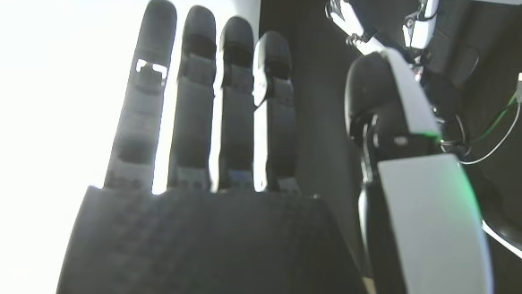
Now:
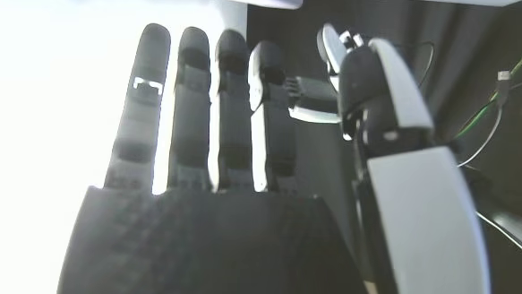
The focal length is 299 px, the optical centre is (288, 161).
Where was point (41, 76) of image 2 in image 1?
[59, 58]
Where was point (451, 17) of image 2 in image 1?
[467, 12]
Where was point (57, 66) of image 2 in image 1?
[74, 49]
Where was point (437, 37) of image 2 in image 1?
[450, 33]
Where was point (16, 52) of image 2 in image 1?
[35, 33]
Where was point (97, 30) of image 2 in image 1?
[113, 14]
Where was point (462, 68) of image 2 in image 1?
[474, 65]
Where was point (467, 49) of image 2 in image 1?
[481, 47]
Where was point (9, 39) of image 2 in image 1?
[29, 21]
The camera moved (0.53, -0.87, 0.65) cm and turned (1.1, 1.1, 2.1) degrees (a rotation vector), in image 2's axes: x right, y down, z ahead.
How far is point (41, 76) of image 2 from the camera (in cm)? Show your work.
Same point in image 1: (59, 58)
Lens distortion: too large to triangulate
Depth by eye ≈ 44.6 cm
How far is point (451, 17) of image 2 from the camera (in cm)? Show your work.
Same point in image 1: (467, 12)
Lens distortion: small
Without the rotation = (467, 12) rotated by (-1.1, -1.1, -2.1) degrees = (452, 14)
Disparity in y = 14 - 17 = -3 px, too small to triangulate
Depth by eye ≈ 89.5 cm
